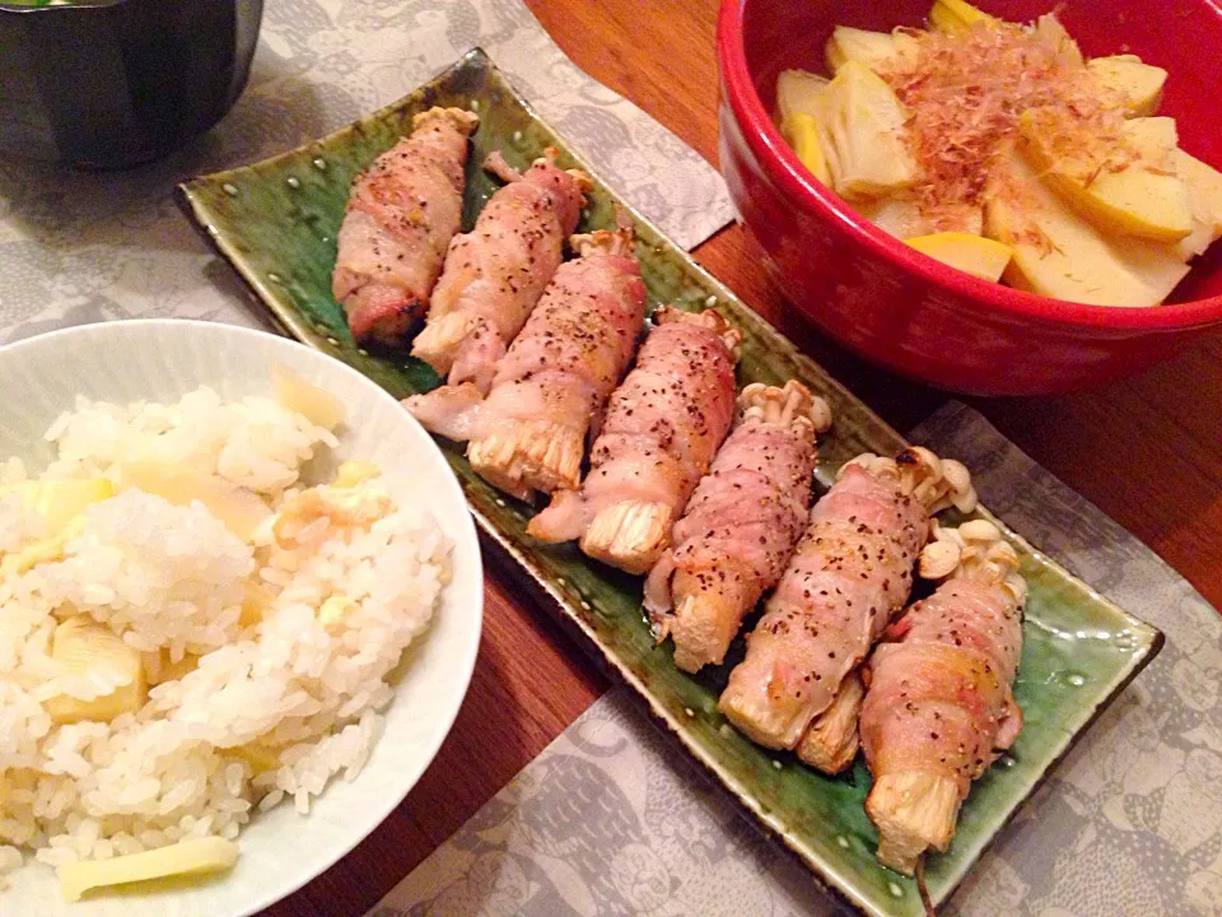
The camera's distance to the bamboo shoot slice in rice at (149, 865) comes out to 271 millimetres.
The real-world distance between the bamboo shoot slice in rice at (149, 865) and the bacon-wrapped enoki roll at (942, 693) is approximately 187 millimetres.
The camera sees the bacon-wrapped enoki roll at (942, 693) at a depth of 342 millimetres.
In camera coordinates, the point at (881, 625) has a depth of 365 millimetres.
Measured from the camera, the point at (155, 5) is 356 millimetres away.
The actual distance between the point at (491, 759) and the point at (155, 5) is close to 209 millimetres.
